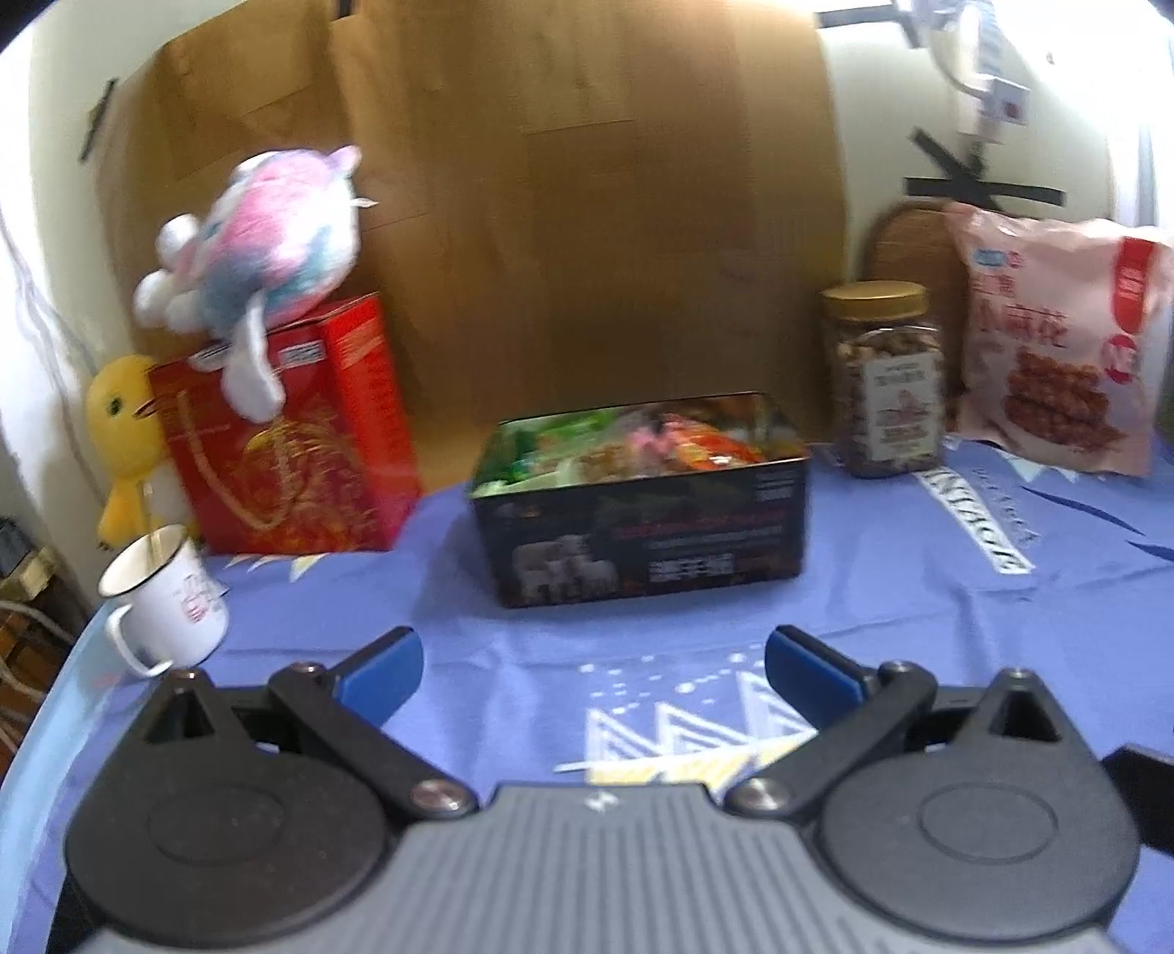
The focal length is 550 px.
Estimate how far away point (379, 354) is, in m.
0.428
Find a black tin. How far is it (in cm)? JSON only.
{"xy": [646, 543], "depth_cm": 32.9}
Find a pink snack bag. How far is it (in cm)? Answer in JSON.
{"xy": [1057, 338], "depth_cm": 33.6}
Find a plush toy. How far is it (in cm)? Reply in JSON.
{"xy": [257, 243], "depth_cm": 28.7}
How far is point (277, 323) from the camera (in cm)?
33.9
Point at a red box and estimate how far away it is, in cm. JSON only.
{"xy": [293, 434], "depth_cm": 38.1}
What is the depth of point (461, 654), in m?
0.318
